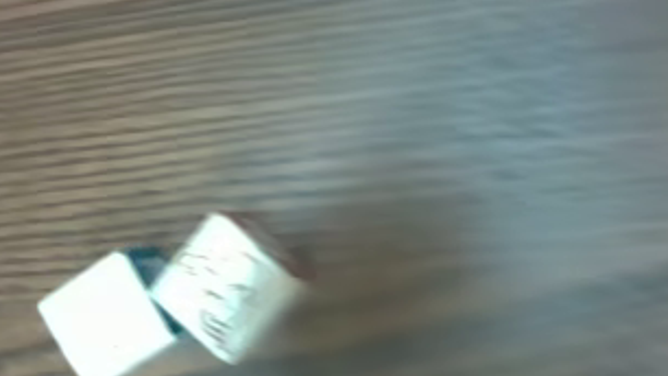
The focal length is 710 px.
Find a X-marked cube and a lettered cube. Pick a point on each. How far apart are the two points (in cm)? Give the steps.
X-marked cube: pixel (105, 320), depth: about 19.6 cm
Lettered cube: pixel (232, 283), depth: about 19.0 cm
Difference in the image plane: about 3.7 cm
Depth difference = 19.6 - 19.0 = 0.6 cm
Straight-line distance = sqrt(difference in the image plane^2 + depth difference^2) = sqrt(3.7^2 + 0.6^2) = 3.7 cm
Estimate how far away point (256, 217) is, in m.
0.220
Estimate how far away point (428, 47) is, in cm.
21.0
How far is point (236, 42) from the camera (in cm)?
21.9
